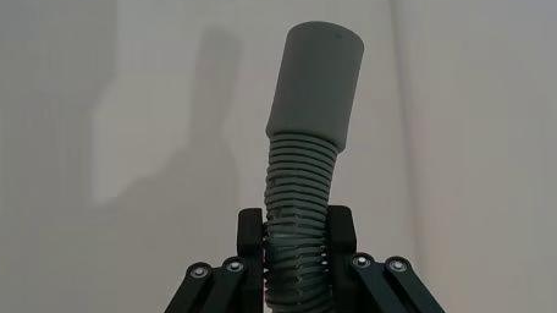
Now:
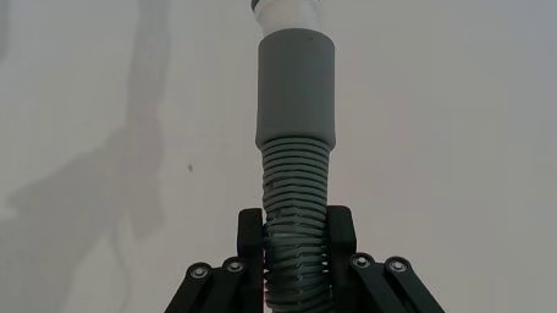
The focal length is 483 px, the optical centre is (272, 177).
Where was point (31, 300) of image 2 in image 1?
[142, 281]
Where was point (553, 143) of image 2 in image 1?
out of view
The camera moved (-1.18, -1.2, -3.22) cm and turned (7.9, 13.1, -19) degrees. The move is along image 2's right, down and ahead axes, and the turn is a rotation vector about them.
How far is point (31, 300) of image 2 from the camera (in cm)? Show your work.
In image 1: (142, 281)
Lens distortion: small
Corrected for the turn = (142, 281) rotated by (-7.9, -13.1, 19) degrees = (-36, 292)
Shift in x = -36 - 31 = -67 px
Pixels from centre = -36 - 272 = -308 px
Depth = (focal length × move right - pixels from centre × move ahead) / shift = (483 × (-1.18) - (-308) × (-3.22)) / (-67) = (-569.94 - 991.76) / (-67) = -1561.7 / (-67) = 23.3 cm
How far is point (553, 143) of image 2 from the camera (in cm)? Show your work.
In image 1: out of view, so can't triangulate
Depth by eye ≈ 42.4 cm
